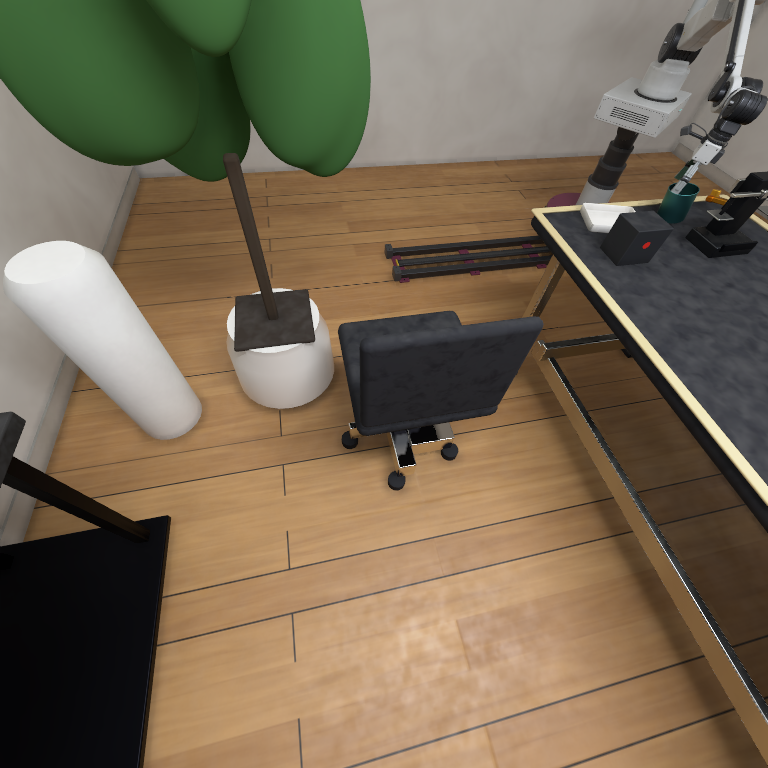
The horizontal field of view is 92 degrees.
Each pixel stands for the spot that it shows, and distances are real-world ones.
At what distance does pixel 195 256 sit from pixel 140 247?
1.161 ft

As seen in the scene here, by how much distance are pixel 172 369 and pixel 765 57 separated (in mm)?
4462

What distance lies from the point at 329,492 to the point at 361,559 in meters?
0.271

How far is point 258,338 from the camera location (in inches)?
54.56

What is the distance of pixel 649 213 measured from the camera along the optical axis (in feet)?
3.680

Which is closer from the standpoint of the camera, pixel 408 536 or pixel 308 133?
pixel 308 133

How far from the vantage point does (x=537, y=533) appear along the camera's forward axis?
1.372 m

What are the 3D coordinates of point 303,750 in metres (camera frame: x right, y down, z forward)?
(-0.221, 1.006, 1.007)

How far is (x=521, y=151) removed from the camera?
3138 millimetres

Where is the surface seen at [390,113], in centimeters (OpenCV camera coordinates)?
(4.8, -199.4, 270.4)

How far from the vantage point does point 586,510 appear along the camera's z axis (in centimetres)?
143.2

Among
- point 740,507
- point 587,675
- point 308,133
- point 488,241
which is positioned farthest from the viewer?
point 488,241

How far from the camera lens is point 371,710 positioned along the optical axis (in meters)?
1.062

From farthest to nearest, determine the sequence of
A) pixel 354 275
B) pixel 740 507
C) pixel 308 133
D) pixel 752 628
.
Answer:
pixel 354 275 → pixel 740 507 → pixel 752 628 → pixel 308 133

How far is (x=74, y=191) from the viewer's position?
1.882 metres

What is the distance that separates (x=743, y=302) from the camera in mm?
1086

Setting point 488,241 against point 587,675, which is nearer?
point 587,675

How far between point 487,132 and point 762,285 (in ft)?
8.285

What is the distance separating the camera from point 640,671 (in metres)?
1.146

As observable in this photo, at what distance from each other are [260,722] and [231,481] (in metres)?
0.739

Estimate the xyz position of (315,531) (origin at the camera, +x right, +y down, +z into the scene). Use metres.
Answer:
(-0.250, 0.538, 1.338)

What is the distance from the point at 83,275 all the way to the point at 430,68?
2.709 m

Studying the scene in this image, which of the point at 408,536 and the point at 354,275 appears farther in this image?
the point at 354,275
